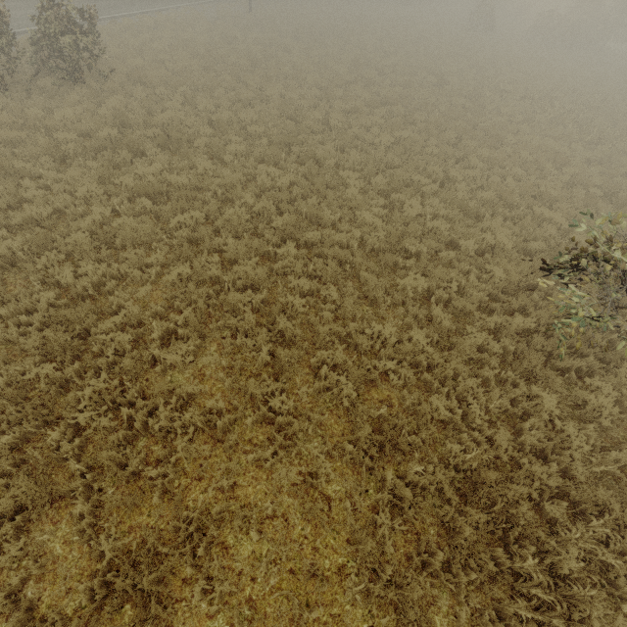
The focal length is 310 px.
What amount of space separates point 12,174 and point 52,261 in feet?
14.5

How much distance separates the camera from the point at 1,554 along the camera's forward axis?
408cm

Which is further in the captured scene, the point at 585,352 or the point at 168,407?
the point at 585,352

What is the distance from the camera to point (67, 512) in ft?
14.5

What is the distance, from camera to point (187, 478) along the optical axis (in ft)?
16.0

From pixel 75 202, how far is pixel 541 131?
21.0 metres

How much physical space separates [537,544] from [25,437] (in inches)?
316

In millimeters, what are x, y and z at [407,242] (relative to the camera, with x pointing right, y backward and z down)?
(2672, -8953, -2028)

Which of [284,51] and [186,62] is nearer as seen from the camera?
[186,62]

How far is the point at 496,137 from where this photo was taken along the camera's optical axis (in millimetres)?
14906

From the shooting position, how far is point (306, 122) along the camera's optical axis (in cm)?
1315

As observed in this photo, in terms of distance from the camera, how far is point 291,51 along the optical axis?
20.0m

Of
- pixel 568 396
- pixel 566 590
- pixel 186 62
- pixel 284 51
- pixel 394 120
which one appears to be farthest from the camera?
pixel 284 51

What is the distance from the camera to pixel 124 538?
159 inches

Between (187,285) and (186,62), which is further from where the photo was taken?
(186,62)

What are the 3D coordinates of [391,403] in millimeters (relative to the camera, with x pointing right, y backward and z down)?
(1502, -6047, 1729)

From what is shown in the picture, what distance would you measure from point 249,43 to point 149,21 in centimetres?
684

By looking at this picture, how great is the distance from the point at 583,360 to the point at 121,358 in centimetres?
960

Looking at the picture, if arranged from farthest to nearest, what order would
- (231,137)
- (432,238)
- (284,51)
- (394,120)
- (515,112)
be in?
(284,51) → (515,112) → (394,120) → (231,137) → (432,238)

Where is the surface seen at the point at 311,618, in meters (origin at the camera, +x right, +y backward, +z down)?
(-0.03, -4.04, 3.93)

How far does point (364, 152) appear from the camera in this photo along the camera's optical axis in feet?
41.6

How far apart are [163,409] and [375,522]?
368 centimetres

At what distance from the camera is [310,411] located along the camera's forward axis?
575cm
